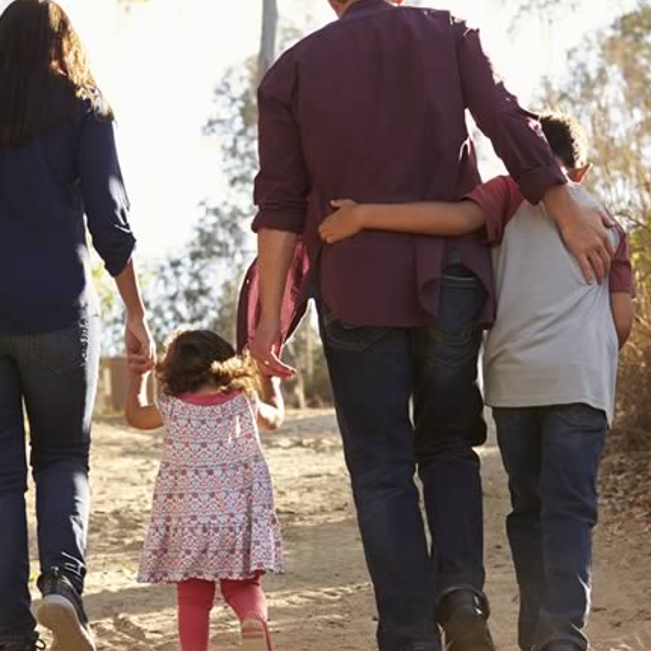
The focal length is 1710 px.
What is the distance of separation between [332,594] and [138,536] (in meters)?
2.09

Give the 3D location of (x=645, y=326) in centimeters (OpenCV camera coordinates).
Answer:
(177, 0, 951)

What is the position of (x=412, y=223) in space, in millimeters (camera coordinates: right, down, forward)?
(237, -278, 4661)

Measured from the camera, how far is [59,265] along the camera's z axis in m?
4.99

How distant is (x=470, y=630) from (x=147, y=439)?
8.36m

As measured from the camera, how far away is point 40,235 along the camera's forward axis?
4.98m

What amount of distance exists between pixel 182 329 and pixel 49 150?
0.69 m

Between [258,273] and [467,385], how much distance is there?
2.30ft

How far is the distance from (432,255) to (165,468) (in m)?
1.10

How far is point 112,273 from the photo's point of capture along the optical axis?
17.0 feet

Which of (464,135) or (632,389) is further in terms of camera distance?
(632,389)

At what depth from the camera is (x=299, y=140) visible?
489 cm

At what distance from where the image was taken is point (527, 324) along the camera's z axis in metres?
4.76

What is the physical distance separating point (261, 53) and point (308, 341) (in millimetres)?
7071

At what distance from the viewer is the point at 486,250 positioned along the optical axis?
4827 millimetres

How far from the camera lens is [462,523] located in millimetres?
4854

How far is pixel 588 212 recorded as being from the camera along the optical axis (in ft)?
15.5

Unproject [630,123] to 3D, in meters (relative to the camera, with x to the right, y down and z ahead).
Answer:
(2.11, -1.39, 11.85)

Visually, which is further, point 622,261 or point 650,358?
point 650,358

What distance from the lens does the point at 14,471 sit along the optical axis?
16.8 feet
